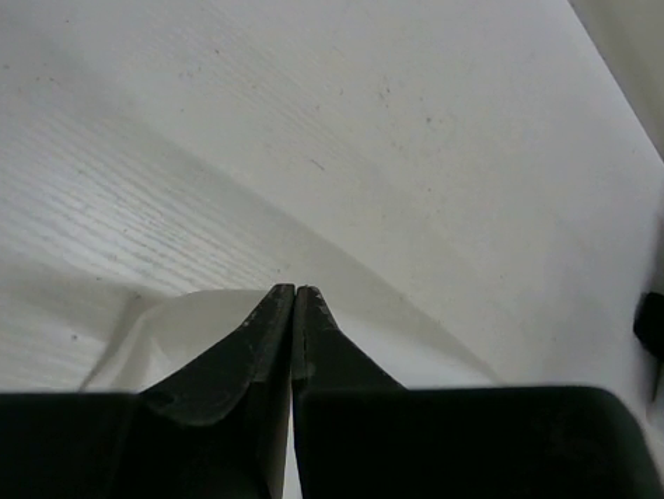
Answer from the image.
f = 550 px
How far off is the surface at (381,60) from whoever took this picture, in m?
approximately 0.317m
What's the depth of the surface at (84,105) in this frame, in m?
approximately 0.206m
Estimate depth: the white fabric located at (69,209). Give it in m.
approximately 0.204m
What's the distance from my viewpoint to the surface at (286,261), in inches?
approximately 10.8in
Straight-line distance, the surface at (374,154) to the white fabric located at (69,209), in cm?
approximately 17.1cm
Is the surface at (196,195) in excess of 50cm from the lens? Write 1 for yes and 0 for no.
0
